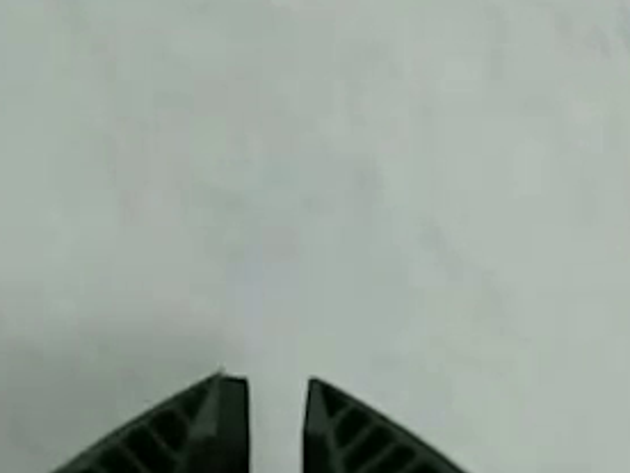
Measured in 3D, the distance from the spot at column 74, row 209 to the spot at column 99, row 99 is 1.6 cm.
The spot at column 74, row 209 appears at a camera distance of 14.5 cm.
From the viewpoint of this photo, the spot at column 99, row 99 is 14.8 cm away.
